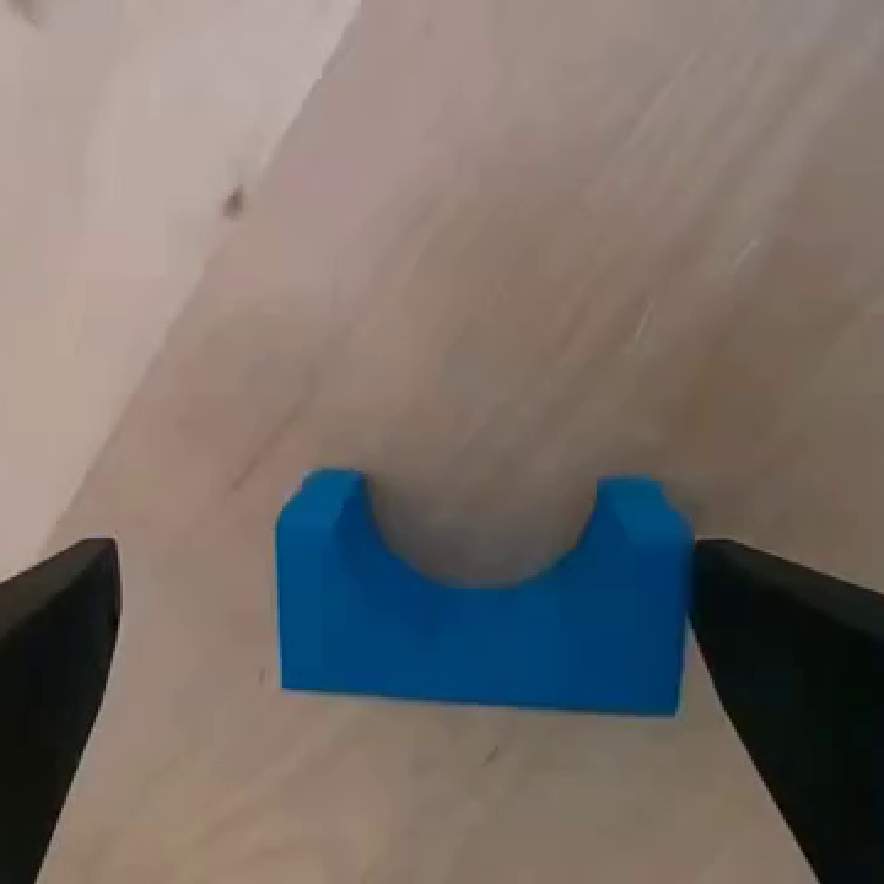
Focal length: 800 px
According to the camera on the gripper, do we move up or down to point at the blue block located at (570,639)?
down
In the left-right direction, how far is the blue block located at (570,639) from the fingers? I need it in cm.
right by 2.6 centimetres
